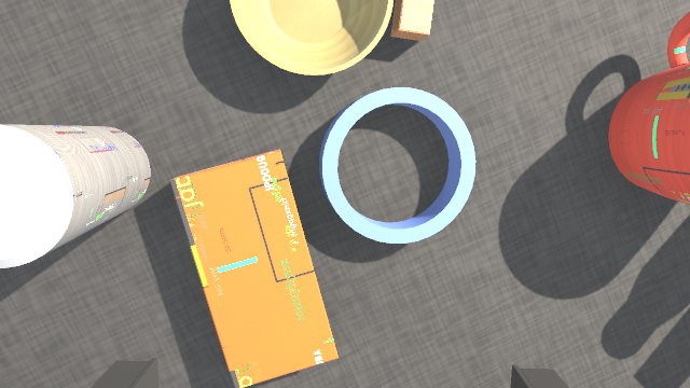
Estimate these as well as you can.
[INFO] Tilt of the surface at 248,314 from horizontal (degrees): 0
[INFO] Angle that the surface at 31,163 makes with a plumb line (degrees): 90
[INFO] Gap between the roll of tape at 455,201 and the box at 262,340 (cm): 2
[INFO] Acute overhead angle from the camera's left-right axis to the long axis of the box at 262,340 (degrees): 75
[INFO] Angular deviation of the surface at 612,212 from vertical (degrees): 90
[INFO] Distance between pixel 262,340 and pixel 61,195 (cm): 16
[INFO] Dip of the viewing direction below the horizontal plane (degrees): 80
